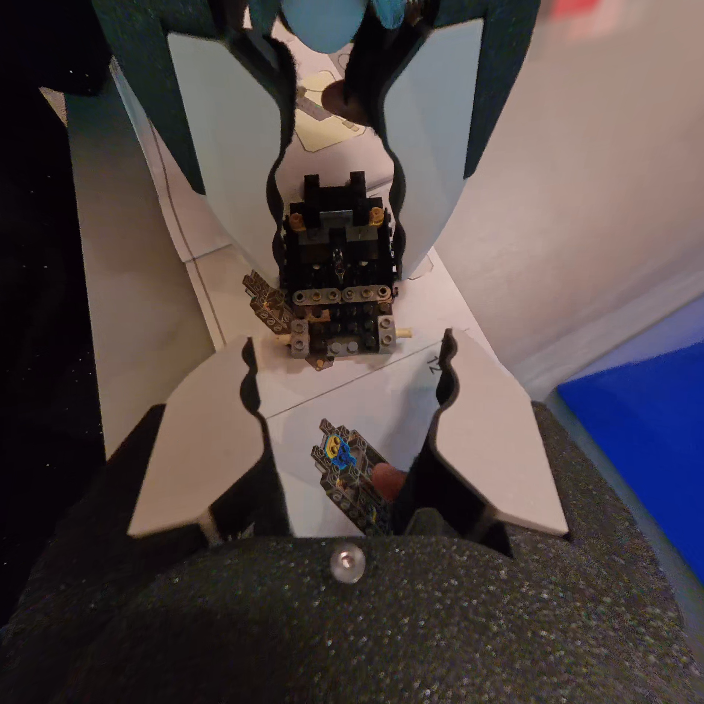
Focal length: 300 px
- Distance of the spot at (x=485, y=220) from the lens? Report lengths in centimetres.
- I'd say 16.8 cm.
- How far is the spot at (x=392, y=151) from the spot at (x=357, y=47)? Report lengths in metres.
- 0.042 m or so.
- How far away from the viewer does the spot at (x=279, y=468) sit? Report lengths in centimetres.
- About 14.2 cm from the camera.
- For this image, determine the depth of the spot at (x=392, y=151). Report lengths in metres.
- Its depth is about 0.098 m.
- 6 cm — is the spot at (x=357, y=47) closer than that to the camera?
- No
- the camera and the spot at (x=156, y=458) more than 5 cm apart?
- Yes
